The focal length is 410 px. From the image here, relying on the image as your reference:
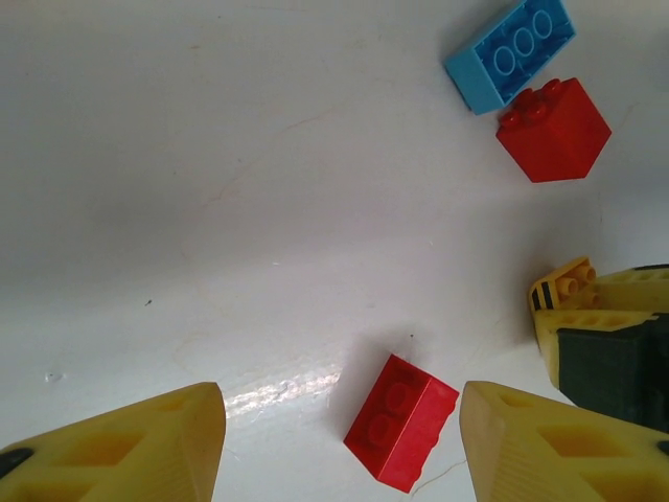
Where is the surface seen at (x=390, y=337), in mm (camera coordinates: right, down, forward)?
(27, 42, 199)

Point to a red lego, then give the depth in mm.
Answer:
[401, 423], 171 mm

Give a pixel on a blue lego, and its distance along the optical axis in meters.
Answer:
[512,52], 0.192 meters

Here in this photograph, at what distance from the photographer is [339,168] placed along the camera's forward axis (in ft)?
0.600

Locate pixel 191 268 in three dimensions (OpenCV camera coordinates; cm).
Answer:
(-5.6, 0.7, 16.0)

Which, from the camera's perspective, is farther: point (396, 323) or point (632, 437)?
point (396, 323)

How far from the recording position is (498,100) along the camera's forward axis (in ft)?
0.621

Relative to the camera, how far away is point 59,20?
137 millimetres

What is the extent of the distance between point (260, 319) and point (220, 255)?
32 mm

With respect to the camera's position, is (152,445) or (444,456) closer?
(152,445)

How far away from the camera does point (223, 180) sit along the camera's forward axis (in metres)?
0.163

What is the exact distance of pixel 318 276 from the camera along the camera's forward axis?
0.182 metres

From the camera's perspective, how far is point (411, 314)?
0.204 metres

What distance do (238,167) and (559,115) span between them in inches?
5.96

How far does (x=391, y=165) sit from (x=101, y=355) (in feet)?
0.471

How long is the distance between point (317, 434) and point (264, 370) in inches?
1.62

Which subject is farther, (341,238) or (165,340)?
(341,238)

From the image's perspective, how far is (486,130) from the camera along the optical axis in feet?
0.709

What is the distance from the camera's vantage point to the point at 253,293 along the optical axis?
0.171m
